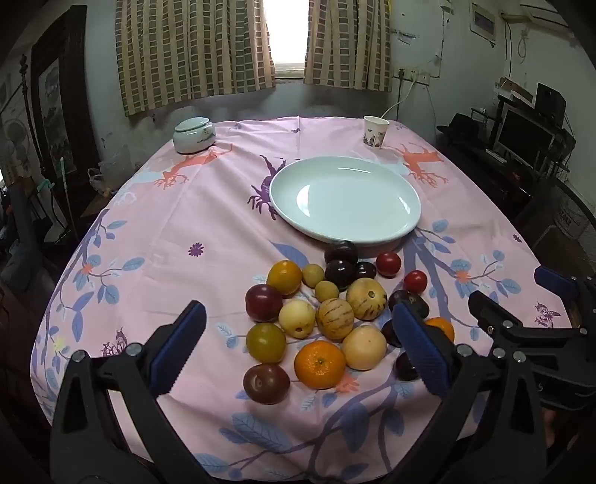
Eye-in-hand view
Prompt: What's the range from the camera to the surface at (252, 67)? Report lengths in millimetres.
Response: around 881 mm

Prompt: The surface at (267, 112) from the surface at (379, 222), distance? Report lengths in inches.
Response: around 43 in

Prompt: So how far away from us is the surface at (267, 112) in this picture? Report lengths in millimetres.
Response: around 1154 mm

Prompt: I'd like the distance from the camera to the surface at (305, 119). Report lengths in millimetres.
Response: around 749 mm

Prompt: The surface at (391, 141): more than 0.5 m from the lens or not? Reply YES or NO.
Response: YES

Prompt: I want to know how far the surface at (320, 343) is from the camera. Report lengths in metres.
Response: around 0.19 m

